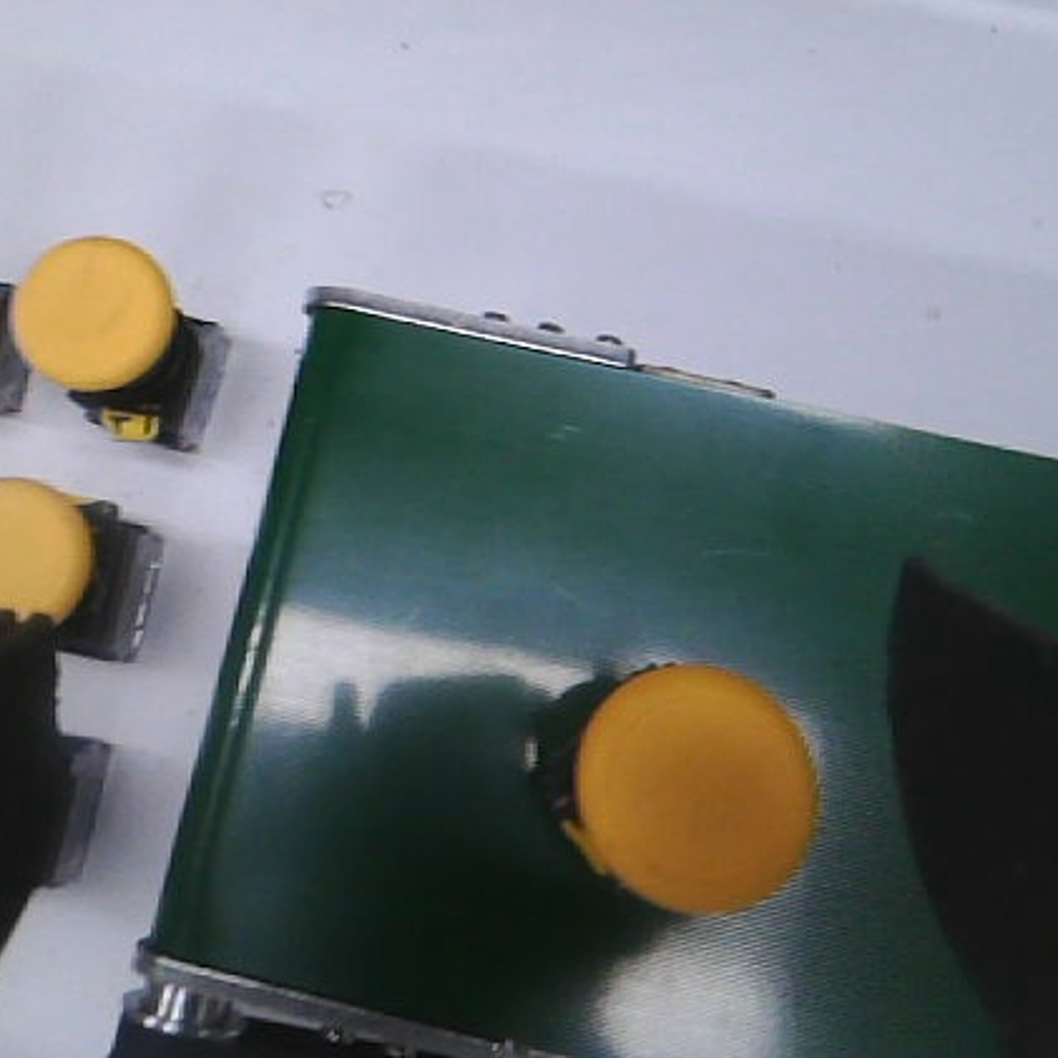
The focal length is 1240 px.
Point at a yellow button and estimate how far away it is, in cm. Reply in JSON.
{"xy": [697, 780], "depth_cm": 18.8}
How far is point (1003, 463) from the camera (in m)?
0.281
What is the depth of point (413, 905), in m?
0.262
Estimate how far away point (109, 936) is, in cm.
32.7
